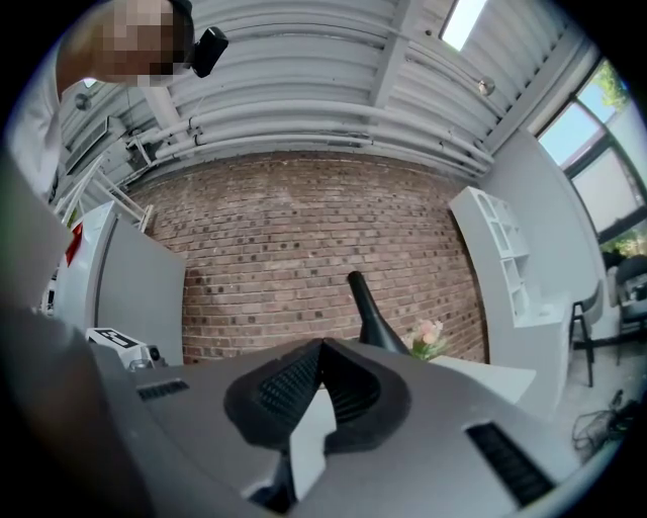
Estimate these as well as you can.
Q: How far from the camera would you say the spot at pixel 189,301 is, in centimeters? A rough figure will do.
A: Maybe 73 centimeters.
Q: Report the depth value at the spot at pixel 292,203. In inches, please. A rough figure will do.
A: 40 inches or so.
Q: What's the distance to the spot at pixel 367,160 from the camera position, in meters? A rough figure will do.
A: Roughly 1.32 meters.
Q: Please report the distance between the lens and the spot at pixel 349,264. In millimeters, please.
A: About 922 millimeters from the camera.
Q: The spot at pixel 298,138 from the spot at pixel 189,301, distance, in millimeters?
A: approx 1460 millimeters
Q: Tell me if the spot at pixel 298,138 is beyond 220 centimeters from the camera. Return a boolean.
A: False
